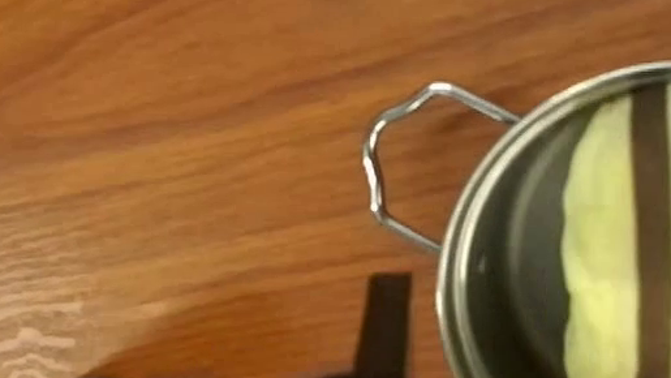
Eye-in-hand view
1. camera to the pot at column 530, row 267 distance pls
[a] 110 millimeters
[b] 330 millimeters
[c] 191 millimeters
c
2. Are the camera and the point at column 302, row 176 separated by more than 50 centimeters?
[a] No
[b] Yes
a
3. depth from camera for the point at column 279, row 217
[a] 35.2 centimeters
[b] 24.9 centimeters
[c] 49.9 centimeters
b
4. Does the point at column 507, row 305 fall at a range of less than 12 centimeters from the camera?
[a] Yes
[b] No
b
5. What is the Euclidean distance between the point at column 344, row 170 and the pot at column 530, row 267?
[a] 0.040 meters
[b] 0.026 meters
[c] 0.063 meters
c
